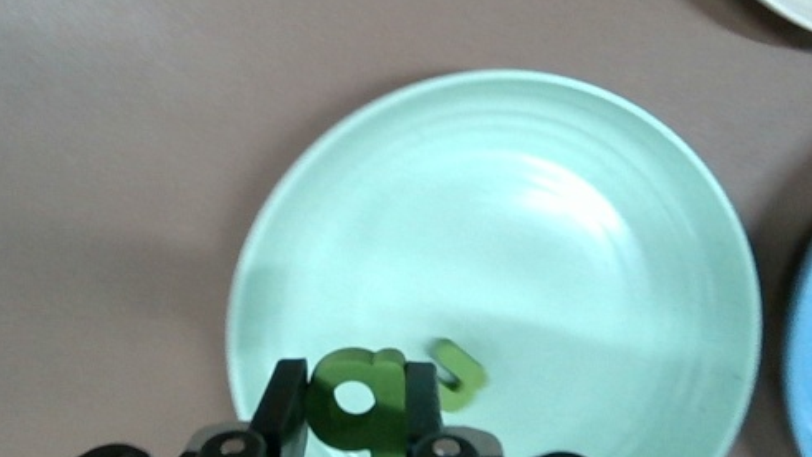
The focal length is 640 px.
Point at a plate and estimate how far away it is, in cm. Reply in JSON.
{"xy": [513, 214], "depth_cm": 25.5}
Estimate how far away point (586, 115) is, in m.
0.239
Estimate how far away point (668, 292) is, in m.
0.256
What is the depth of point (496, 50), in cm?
25.4
